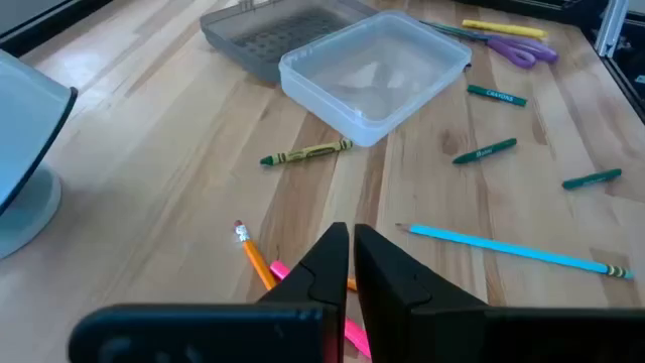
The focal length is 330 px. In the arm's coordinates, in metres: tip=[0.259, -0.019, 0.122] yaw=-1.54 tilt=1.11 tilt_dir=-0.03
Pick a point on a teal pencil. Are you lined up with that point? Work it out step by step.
Teal pencil: at (514, 250)
Where the gripper would land, going straight down: (317, 356)
Error right in the picture ≈ 0.158 m
Error up in the picture ≈ 0.079 m
Picture right, in the arm's axes = (cos(yaw), sin(yaw)) = (cos(-1.54), sin(-1.54)) = (0.031, -1.000)
Picture up, in the arm's axes = (-sin(yaw), cos(yaw)) = (1.000, 0.031)
Move = error right × picture right + error up × picture up = 0.158 × (0.031, -1.000) + 0.079 × (1.000, 0.031) = (0.084, -0.156) m
Target = tip + move = (0.259, -0.019) + (0.084, -0.156) = (0.343, -0.175) m
Length of the move = √(0.084² + (-0.156)²) = 0.177 m
Lined up (within 0.02 m)? 0.177 ≥ 0.02, so no
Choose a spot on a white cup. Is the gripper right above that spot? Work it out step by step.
White cup: at (20, 151)
Where the gripper would land, going straight down: (317, 356)
Error right in the picture ≈ -0.166 m
Error up in the picture ≈ 0.068 m
Picture right, in the arm's axes = (cos(yaw), sin(yaw)) = (cos(-1.54), sin(-1.54)) = (0.031, -1.000)
Picture up, in the arm's axes = (-sin(yaw), cos(yaw)) = (1.000, 0.031)
Move = error right × picture right + error up × picture up = -0.166 × (0.031, -1.000) + 0.068 × (1.000, 0.031) = (0.063, 0.168) m
Target = tip + move = (0.259, -0.019) + (0.063, 0.168) = (0.322, 0.149) m
Length of the move = √(0.063² + 0.168²) = 0.179 m
Lined up (within 0.02 m)? 0.179 ≥ 0.02, so no
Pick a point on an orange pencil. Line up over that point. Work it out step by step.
Orange pencil: at (256, 259)
Where the gripper would land, going straight down: (317, 356)
Error right in the picture ≈ -0.045 m
Error up in the picture ≈ 0.059 m
Picture right, in the arm's axes = (cos(yaw), sin(yaw)) = (cos(-1.54), sin(-1.54)) = (0.031, -1.000)
Picture up, in the arm's axes = (-sin(yaw), cos(yaw)) = (1.000, 0.031)
Move = error right × picture right + error up × picture up = -0.045 × (0.031, -1.000) + 0.059 × (1.000, 0.031) = (0.058, 0.047) m
Target = tip + move = (0.259, -0.019) + (0.058, 0.047) = (0.317, 0.028) m
Length of the move = √(0.058² + 0.047²) = 0.075 m
Lined up already (within 0.02 m)? 0.075 ≥ 0.02, so no
